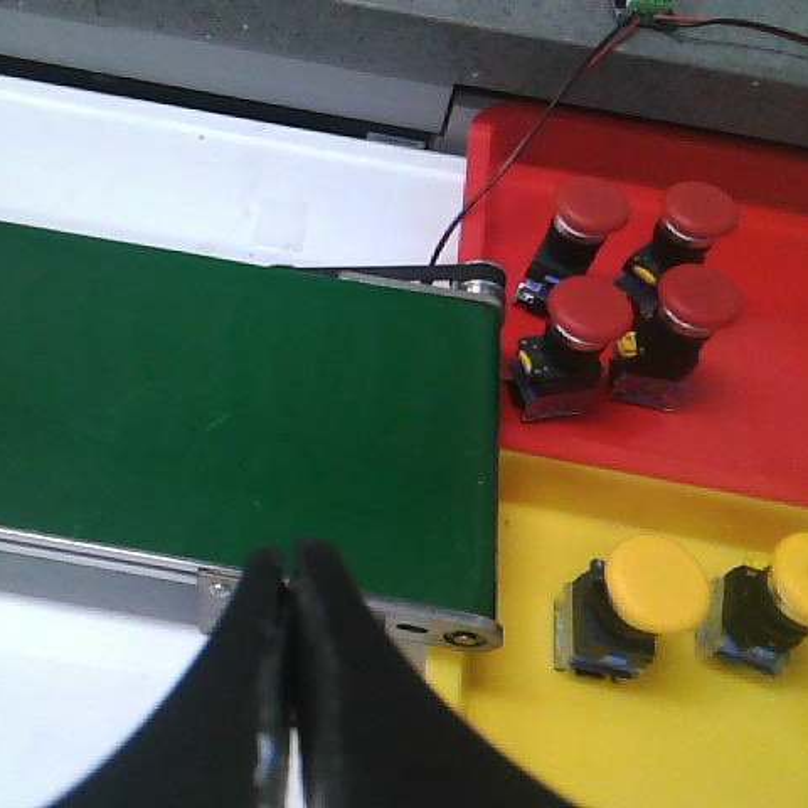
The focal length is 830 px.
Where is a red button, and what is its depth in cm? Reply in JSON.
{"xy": [590, 312], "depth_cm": 37.2}
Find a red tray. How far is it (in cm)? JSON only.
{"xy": [748, 433], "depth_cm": 43.1}
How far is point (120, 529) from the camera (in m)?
0.308
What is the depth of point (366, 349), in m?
0.362
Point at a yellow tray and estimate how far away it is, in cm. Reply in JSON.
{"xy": [699, 733], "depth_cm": 34.6}
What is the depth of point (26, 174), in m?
0.504
